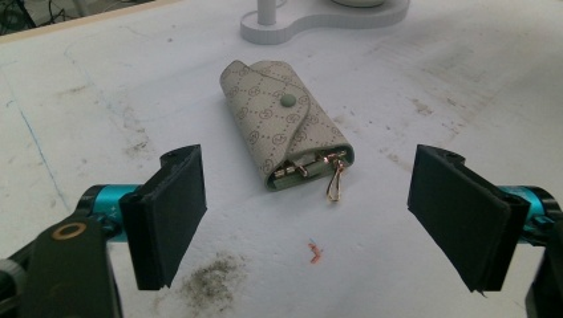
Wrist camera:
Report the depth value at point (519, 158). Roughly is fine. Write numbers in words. Twenty-one centimetres
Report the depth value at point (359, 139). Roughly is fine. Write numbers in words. Twenty-one centimetres
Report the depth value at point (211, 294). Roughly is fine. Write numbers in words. Fourteen centimetres
